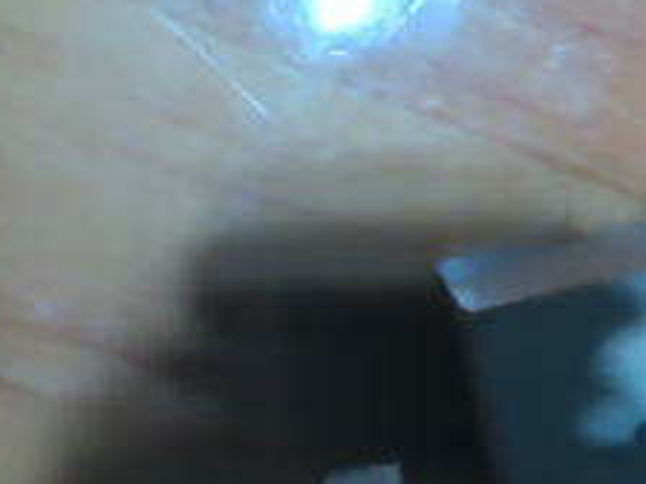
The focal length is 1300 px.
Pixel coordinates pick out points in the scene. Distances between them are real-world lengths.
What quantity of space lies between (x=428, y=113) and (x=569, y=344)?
7.9 cm

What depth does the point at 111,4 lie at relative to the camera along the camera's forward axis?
1.052 feet

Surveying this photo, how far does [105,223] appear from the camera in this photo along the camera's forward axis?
327 millimetres

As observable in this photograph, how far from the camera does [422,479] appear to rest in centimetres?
33.5

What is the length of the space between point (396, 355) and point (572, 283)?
70mm

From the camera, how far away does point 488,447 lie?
11.53 inches

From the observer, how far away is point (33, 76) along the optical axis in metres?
0.322

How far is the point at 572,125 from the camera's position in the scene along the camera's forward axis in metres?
0.325

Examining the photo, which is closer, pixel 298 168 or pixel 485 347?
pixel 485 347

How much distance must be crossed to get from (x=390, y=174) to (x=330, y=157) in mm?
16

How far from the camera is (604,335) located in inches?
10.72

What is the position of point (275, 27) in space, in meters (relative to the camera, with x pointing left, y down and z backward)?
(0.012, -0.053, -0.322)

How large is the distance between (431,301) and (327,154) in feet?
0.150

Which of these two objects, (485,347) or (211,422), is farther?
(211,422)

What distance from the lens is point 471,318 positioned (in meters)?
0.273

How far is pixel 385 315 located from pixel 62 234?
8.3 centimetres

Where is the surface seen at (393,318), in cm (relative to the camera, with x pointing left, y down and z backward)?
(-1.8, 1.9, -33.0)

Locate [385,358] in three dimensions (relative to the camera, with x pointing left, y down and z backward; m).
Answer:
(-0.016, 0.030, -0.332)

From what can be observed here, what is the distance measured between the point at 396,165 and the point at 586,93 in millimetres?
51

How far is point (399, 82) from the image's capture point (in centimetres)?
32.4

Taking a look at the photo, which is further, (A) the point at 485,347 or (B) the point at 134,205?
(B) the point at 134,205
